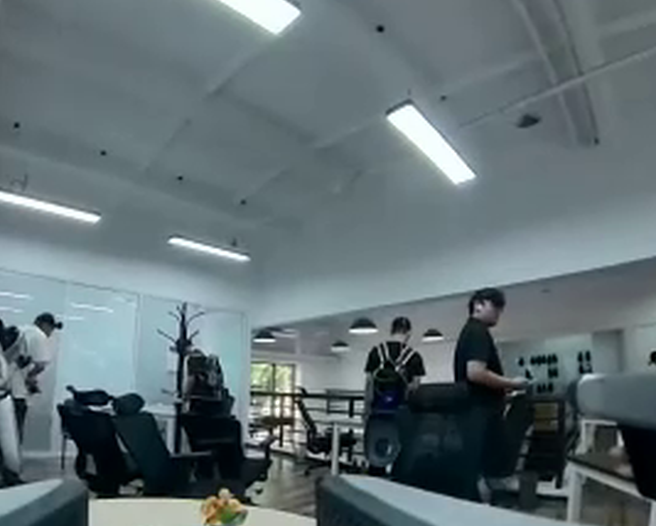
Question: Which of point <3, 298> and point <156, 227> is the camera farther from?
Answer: Point <156, 227>.

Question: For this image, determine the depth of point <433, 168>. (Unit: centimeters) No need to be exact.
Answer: 485 cm.

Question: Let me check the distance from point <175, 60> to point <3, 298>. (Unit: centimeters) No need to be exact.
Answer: 351 cm.

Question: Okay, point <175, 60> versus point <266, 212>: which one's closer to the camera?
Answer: Point <175, 60>.

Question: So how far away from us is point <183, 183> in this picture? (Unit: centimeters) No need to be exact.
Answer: 472 cm.

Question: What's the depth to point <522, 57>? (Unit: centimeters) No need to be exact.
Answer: 302 cm.

